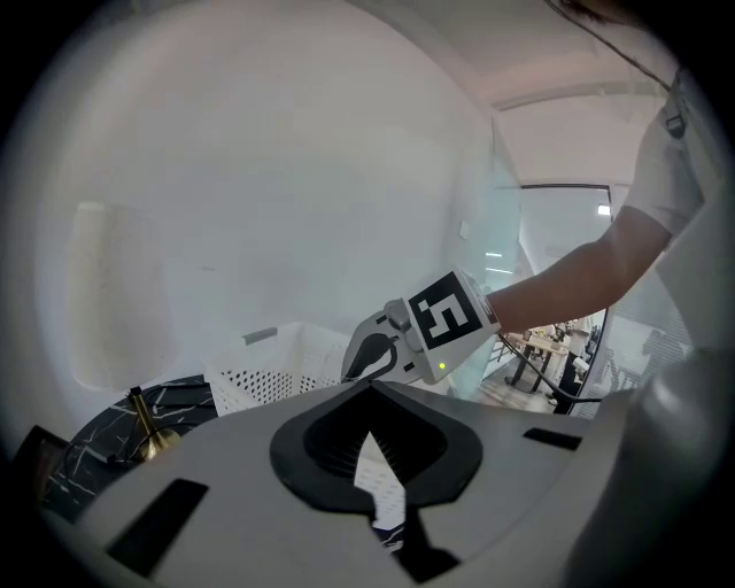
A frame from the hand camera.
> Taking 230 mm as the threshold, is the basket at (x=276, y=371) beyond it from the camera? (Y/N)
Y
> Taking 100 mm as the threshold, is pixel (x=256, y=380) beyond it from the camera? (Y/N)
Y
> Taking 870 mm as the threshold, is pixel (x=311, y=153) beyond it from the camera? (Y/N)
N
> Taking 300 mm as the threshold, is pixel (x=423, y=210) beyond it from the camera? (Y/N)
Y
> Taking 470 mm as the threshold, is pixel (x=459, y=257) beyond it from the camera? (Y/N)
Y
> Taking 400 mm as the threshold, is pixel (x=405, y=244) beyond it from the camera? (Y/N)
Y
